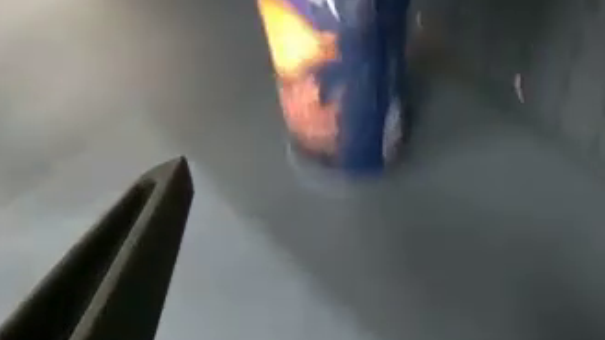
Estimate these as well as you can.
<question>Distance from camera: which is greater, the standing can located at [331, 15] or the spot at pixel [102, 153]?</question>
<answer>spot at pixel [102, 153]</answer>
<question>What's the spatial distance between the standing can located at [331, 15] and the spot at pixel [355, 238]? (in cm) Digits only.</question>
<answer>12.2</answer>
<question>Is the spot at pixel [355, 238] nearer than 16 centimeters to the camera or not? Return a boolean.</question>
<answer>false</answer>
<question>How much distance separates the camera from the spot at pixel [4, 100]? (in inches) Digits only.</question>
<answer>15.5</answer>
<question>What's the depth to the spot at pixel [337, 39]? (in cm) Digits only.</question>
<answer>24.1</answer>
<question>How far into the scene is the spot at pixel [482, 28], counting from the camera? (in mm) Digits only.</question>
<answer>316</answer>
